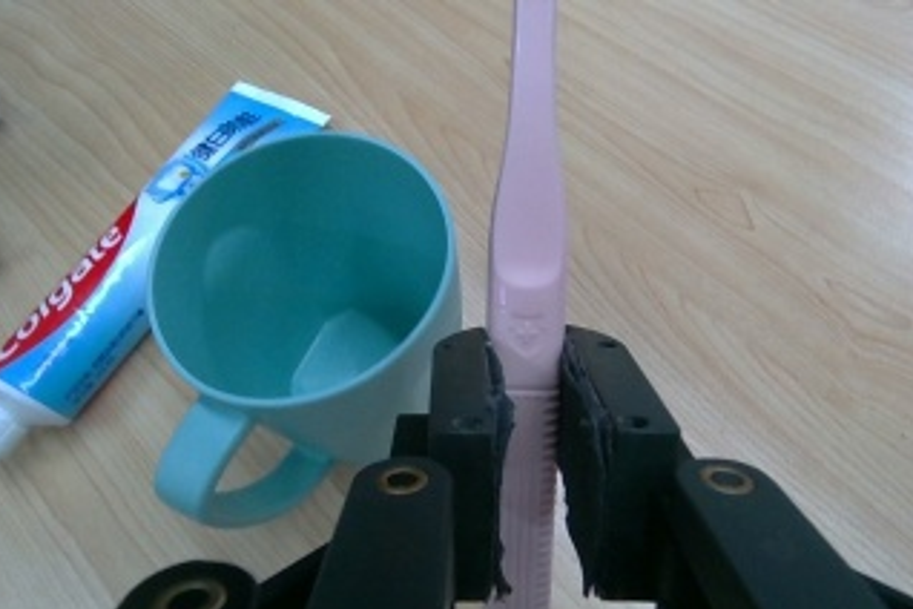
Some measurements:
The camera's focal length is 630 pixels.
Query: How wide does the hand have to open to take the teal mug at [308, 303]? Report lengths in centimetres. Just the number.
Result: 8.3
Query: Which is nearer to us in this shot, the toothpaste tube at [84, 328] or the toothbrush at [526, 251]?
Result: toothbrush
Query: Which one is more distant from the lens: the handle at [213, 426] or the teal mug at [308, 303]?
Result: teal mug
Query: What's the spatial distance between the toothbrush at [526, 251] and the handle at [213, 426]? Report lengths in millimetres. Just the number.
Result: 111
